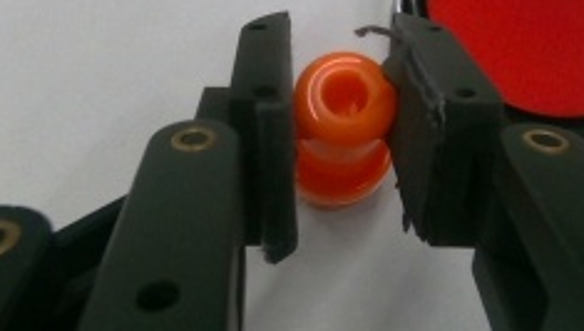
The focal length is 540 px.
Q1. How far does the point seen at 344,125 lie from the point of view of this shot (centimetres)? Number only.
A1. 10.1

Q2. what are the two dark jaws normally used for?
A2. they're used for gripping and holding objects.

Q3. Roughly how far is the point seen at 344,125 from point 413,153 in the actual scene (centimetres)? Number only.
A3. 1.5

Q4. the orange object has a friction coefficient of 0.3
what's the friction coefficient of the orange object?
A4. it's 0.3

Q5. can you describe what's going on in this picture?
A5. a dark gripper has its two jaws on either side of a shiny orange object with a round hollow in its top. it's over a plain white surface, and part of something red with a dark rim shows in the top right corner.

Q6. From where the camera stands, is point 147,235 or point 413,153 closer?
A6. point 147,235

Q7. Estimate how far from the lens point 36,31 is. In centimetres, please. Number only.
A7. 13.4

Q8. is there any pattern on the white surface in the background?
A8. no, the white surface looks plain with just some soft shadows on it.

